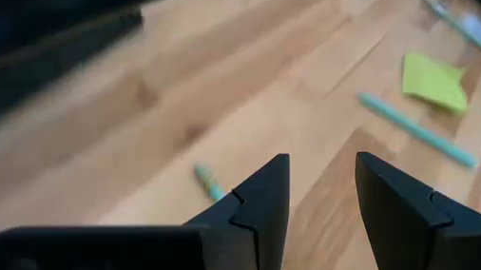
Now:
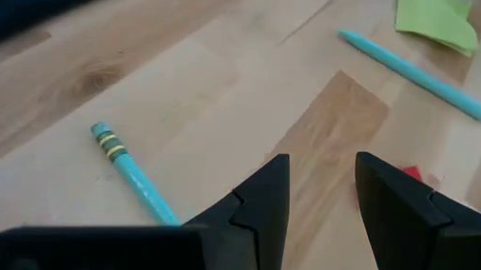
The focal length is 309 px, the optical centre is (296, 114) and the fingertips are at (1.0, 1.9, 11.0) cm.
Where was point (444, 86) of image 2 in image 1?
[439, 139]
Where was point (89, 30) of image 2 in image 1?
[188, 95]
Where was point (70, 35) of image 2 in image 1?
[176, 98]
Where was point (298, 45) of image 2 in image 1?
[329, 106]
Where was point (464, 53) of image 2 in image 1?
[455, 112]
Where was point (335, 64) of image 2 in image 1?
[355, 121]
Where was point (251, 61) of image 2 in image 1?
[296, 118]
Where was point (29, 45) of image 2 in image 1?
[150, 105]
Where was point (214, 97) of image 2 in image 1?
[271, 146]
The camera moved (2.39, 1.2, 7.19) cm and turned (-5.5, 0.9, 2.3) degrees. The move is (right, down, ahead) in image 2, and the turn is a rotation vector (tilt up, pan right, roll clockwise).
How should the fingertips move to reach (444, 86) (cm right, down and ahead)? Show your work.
Match in image 1: (439, 139)
Lens distortion: small
Corrected for the turn = (439, 139) rotated by (5.5, -0.9, -2.3) degrees = (433, 104)
Disparity in y = 104 − 86 = 18 px
Pixels from centre = 104 − 114 = -10 px
Depth = (focal length × move down − pixels from centre × move ahead) ÷ disparity = (309 × 1.2 − (-10) × 7.19) ÷ 18 = (370.8 − (-71.9)) ÷ 18 = 442.7 ÷ 18 = 24.6 cm
Right of the camera = (x − centre x) × depth ÷ focal length = (444 − 296) × 24.6 ÷ 309 = 11.8 cm
Down from the camera = (y − centre y) × depth ÷ focal length = (86 − 114) × 24.6 ÷ 309 = -2.2 cm
Offset = (right, down, depth) − fingertips = (11.8, -2.2, 24.6) − (1.0, 1.9, 11.0) = (10.8, -4.1, 13.6) cm
Would the fingertips close on that exact spot? no
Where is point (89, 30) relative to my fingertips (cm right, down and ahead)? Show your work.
Match in image 1: (188, 95)
Lens distortion: small
Corrected for the turn = (188, 95) rotated by (5.5, -0.9, -2.3) degrees = (180, 69)
Disparity in x = 180 − 89 = 91 px
Pixels from centre = 180 − 296 = -116 px
Depth = (focal length × move right − pixels from centre × move ahead) ÷ disparity = (309 × 2.39 − (-116) × 7.19) ÷ 91 = (738.51 − (-834.04)) ÷ 91 = 1572.55 ÷ 91 = 17.3 cm
Right of the camera = (x − centre x) × depth ÷ focal length = (89 − 296) × 17.3 ÷ 309 = -11.6 cm
Down from the camera = (y − centre y) × depth ÷ focal length = (30 − 114) × 17.3 ÷ 309 = -4.7 cm
Offset = (right, down, depth) − fingertips = (-11.6, -4.7, 17.3) − (1.0, 1.9, 11.0) = (-12.6, -6.6, 6.3) cm
Would the fingertips close on that exact spot? no
